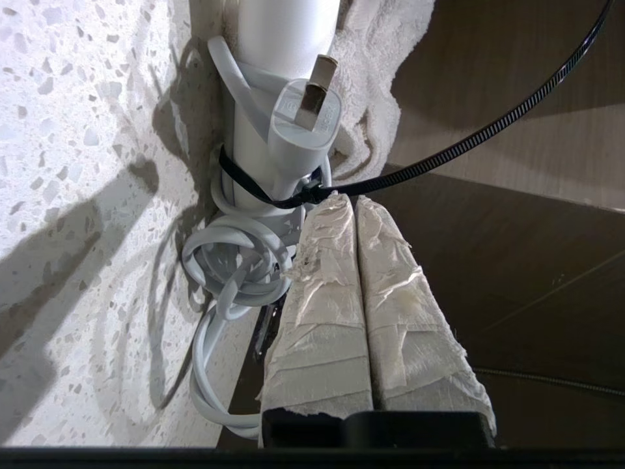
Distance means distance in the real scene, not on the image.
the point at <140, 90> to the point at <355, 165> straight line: 0.119 m.
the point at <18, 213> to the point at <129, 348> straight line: 0.077 m.
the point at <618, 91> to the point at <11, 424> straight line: 0.503 m.
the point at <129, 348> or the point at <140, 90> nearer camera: The point at <140, 90>.
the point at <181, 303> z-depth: 0.193 m.
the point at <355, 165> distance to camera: 0.220 m.
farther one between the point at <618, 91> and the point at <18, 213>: The point at <618, 91>.
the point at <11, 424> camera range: 0.109 m.
